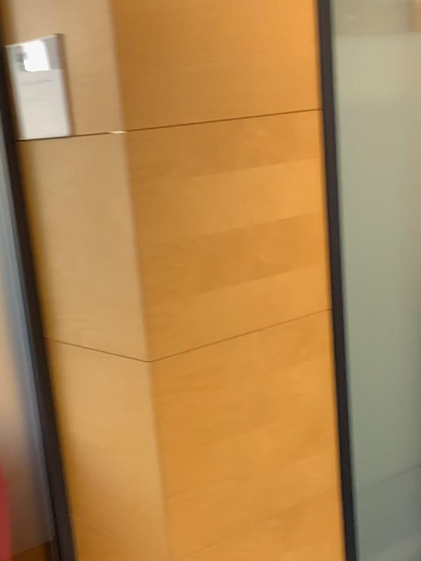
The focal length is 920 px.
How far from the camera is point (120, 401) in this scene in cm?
208

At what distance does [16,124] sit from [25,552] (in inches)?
49.0

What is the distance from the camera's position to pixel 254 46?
222 cm

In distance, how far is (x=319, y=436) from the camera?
2.48m

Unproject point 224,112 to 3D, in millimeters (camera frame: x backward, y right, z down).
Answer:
(-2163, 30, -384)

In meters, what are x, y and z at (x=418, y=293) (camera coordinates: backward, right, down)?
(-2.78, 0.62, 0.04)

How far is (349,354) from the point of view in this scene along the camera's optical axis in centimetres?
272

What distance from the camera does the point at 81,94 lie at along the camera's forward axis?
1.97 m

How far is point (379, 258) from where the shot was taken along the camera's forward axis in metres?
2.70

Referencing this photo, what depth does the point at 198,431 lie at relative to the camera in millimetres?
2179

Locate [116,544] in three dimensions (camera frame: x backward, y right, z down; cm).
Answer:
(-221, -23, 65)

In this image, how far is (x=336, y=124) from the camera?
8.62 feet

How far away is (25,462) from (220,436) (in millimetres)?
572

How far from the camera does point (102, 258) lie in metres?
2.04
